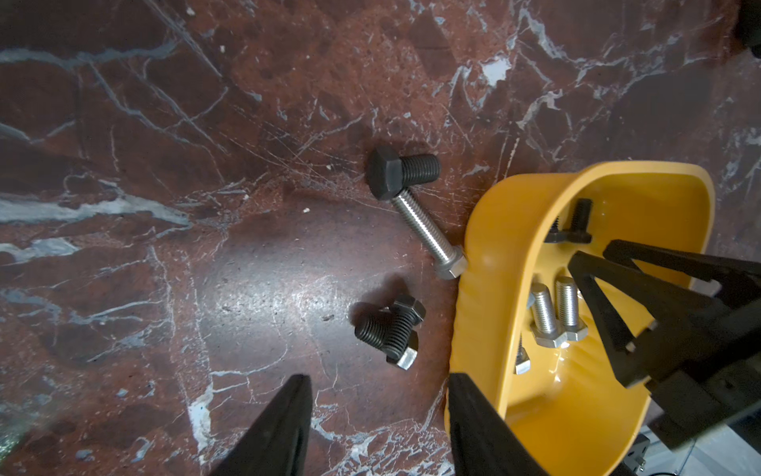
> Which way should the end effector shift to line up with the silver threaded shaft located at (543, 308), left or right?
right
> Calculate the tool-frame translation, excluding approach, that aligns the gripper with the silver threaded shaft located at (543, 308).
right 13 cm / down 6 cm
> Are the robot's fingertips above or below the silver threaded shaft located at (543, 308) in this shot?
below
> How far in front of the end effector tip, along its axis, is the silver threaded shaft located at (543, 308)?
about 11 cm
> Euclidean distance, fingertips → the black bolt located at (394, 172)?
about 9 cm
